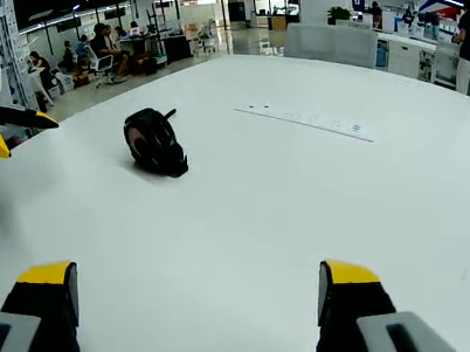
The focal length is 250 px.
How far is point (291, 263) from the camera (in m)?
0.202
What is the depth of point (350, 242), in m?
0.205
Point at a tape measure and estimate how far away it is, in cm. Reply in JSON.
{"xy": [156, 143], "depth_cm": 33.4}
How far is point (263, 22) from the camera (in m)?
5.245
